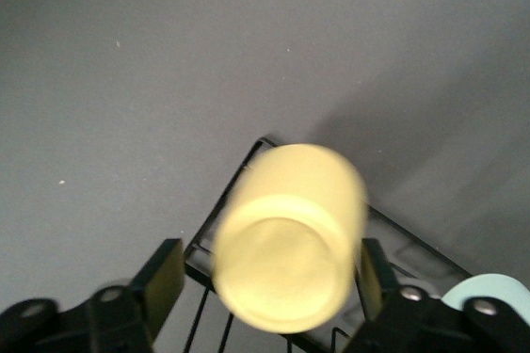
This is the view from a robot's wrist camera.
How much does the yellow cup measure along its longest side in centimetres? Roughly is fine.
Roughly 9 centimeters
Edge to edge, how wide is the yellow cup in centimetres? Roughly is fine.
Roughly 6 centimeters
